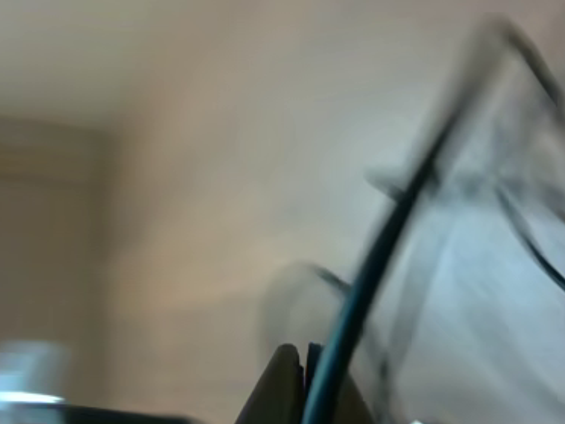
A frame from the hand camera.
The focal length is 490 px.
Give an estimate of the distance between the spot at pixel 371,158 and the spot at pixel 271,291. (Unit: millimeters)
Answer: Roughly 159 mm in a straight line.
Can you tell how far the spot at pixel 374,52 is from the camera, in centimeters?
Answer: Maybe 33.2 cm.
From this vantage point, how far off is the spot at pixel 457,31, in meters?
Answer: Around 0.269 m.
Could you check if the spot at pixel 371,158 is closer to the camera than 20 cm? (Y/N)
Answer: N
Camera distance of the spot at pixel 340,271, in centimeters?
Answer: 34.7 cm or so.
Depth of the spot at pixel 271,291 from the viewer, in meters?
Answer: Estimated at 0.428 m.
